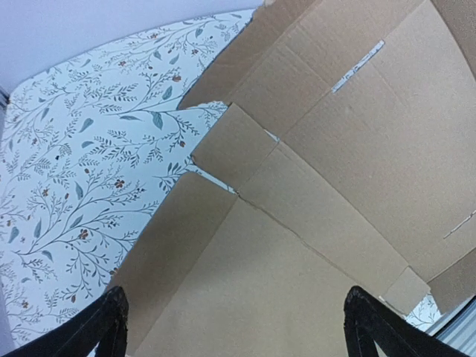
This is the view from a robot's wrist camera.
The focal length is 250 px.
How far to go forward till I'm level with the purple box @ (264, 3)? I don't see a purple box.
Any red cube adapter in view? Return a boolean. false
